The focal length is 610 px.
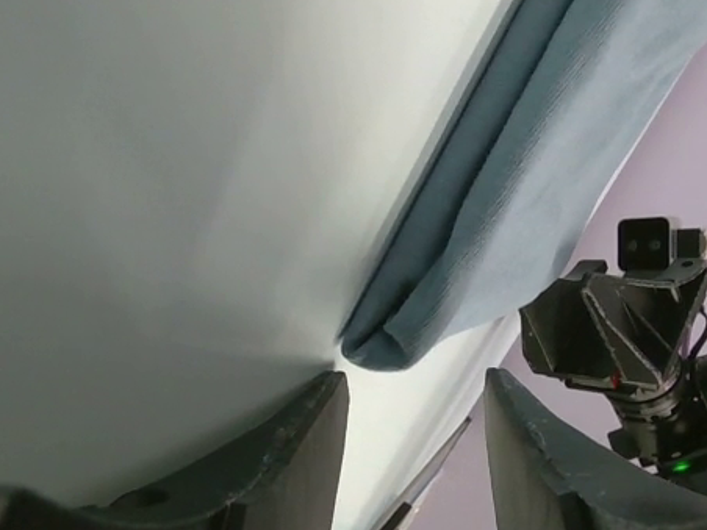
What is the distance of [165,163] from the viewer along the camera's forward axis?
0.064 metres

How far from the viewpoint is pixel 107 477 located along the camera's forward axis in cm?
8.7

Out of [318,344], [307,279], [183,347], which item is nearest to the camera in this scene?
[183,347]

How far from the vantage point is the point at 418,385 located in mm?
274

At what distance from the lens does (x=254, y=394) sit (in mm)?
116

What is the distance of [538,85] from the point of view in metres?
0.117

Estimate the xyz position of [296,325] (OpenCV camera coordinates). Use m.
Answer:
(-0.011, 0.011, 0.115)

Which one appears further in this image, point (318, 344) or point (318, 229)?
point (318, 344)

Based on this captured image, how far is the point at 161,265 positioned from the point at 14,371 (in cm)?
1.8

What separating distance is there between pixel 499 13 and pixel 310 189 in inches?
2.14

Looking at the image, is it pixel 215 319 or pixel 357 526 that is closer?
pixel 215 319

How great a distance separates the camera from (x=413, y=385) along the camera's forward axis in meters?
0.265

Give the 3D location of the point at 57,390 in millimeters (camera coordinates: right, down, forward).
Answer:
(-32, 14, 69)

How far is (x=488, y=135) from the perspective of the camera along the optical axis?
12.4 centimetres

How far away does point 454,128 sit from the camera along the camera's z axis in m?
0.128

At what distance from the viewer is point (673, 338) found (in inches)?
13.66

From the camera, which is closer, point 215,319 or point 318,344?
point 215,319

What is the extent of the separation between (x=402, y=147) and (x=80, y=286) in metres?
0.064

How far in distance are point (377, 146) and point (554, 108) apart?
1.59 inches

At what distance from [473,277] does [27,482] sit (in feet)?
0.310

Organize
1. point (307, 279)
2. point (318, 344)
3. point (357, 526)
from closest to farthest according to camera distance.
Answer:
point (307, 279), point (318, 344), point (357, 526)

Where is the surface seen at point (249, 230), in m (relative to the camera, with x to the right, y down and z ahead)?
(-0.014, -0.005, 0.083)

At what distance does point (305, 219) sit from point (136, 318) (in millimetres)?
31
